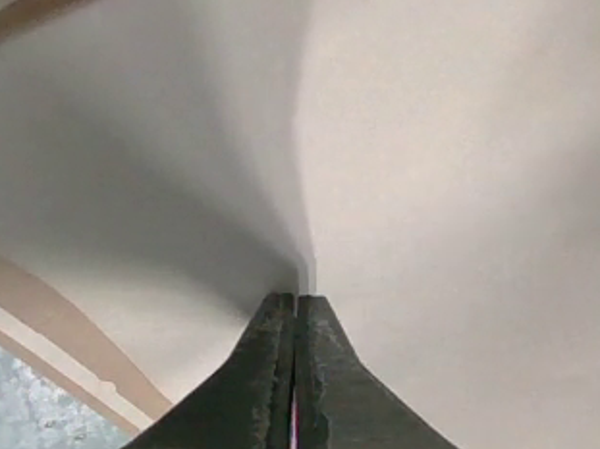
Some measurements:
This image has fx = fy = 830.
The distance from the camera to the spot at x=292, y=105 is 12.1 cm.
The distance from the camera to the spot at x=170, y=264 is 13.3 cm.
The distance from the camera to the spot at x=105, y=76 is 10.4 cm.
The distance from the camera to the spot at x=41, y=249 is 11.9 cm.
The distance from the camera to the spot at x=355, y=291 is 16.1 cm.
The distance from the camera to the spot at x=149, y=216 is 12.4 cm.
